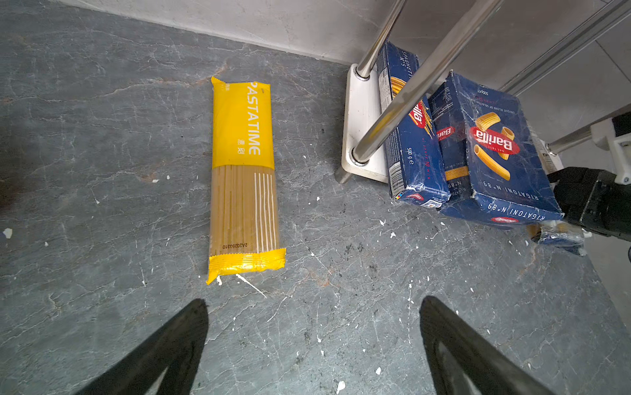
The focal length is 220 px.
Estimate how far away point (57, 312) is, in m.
0.209
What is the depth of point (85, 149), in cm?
26.8
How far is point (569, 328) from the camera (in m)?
0.392
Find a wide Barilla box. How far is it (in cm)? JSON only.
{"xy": [500, 190], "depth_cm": 27.7}
